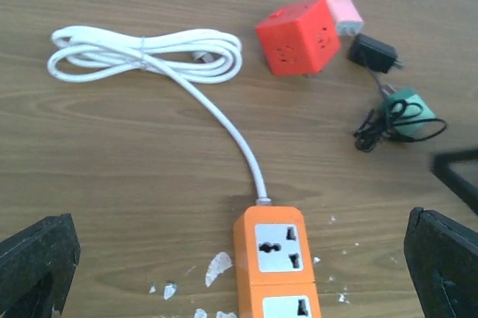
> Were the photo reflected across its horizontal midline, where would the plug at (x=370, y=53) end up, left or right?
right
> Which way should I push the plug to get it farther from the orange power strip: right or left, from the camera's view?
right
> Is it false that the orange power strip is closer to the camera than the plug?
no
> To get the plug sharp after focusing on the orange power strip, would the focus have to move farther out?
yes
